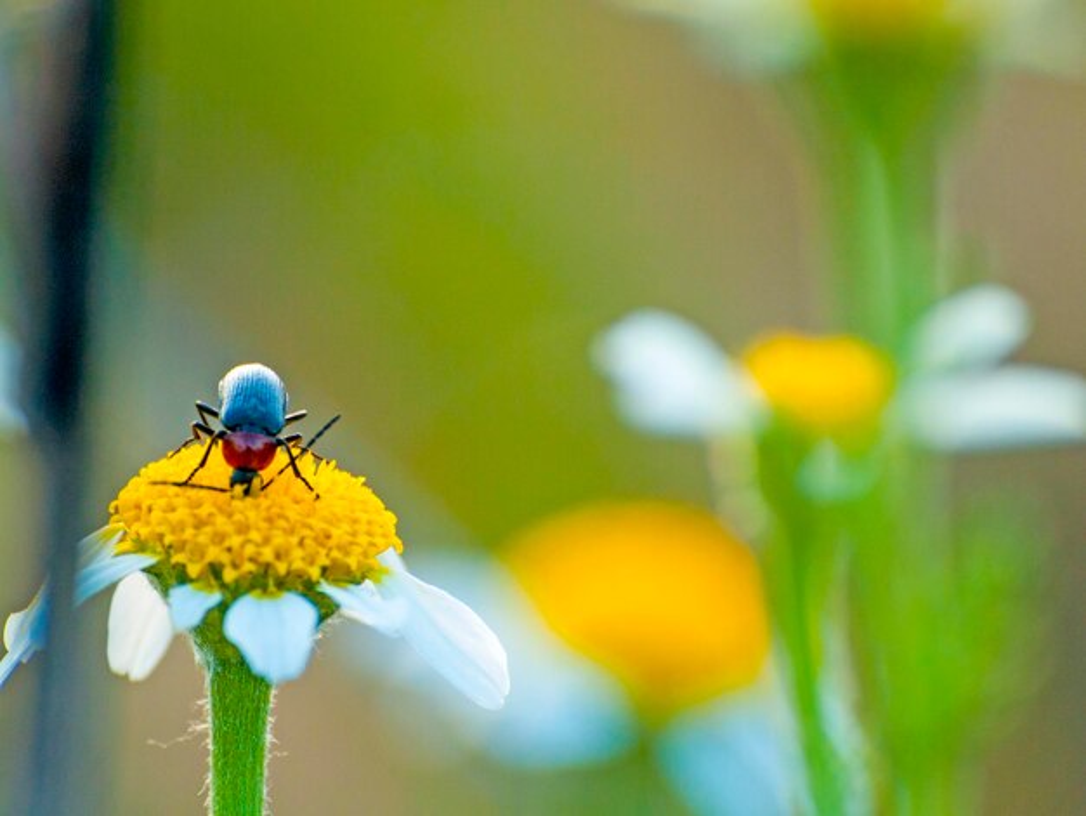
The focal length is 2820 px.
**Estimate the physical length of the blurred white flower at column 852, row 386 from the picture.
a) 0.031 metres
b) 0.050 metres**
a

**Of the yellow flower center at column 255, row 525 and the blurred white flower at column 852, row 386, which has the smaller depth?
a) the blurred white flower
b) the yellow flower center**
b

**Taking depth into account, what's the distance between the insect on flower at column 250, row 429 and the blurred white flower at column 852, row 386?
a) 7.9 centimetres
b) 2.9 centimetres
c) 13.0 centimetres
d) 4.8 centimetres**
a

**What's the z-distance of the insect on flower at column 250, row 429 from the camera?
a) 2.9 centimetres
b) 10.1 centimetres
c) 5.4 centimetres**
b

